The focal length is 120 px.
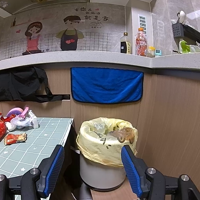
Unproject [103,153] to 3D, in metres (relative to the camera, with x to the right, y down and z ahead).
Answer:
(0.015, 0.188, 0.398)

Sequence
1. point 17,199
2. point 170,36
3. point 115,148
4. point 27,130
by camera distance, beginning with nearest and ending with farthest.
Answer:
point 17,199, point 115,148, point 27,130, point 170,36

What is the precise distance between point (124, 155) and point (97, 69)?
0.50m

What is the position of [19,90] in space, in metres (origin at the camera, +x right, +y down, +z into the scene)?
(-0.421, -0.064, 0.538)

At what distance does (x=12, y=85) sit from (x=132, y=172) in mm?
662

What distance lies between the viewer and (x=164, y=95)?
48.5 centimetres

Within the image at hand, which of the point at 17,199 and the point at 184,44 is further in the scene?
the point at 184,44

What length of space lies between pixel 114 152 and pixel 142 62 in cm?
43.4

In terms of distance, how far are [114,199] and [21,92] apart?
2.297ft

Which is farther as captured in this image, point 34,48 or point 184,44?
point 34,48

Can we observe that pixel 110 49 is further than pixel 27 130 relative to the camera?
Yes

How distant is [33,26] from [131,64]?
1.10 metres

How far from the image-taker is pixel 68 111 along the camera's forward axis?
59.8cm

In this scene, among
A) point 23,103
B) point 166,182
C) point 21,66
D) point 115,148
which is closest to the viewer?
point 166,182

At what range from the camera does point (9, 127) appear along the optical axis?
0.41 metres

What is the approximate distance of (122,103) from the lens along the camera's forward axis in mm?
612

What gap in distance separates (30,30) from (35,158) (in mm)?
1250

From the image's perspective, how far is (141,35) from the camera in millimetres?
770

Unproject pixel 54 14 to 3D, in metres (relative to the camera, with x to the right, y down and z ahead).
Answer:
(-0.432, -0.898, 0.952)

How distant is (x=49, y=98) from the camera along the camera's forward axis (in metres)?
0.56

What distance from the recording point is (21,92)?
538 mm

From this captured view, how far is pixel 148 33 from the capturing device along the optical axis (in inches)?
35.32

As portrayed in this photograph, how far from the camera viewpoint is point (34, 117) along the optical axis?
18.03 inches
